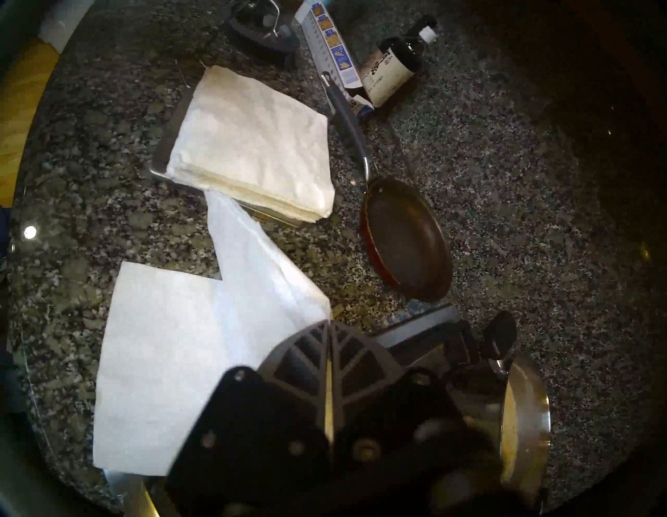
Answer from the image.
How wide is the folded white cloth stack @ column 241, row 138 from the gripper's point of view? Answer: 17.3 centimeters
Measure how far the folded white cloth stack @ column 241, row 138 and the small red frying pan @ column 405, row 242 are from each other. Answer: 29.4 centimeters
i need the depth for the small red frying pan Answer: 42.1 centimeters
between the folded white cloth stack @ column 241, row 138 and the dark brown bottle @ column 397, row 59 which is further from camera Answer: the dark brown bottle
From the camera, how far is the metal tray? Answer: 22.7 centimeters
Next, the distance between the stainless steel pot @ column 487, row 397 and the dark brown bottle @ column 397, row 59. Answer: 54.1 centimeters
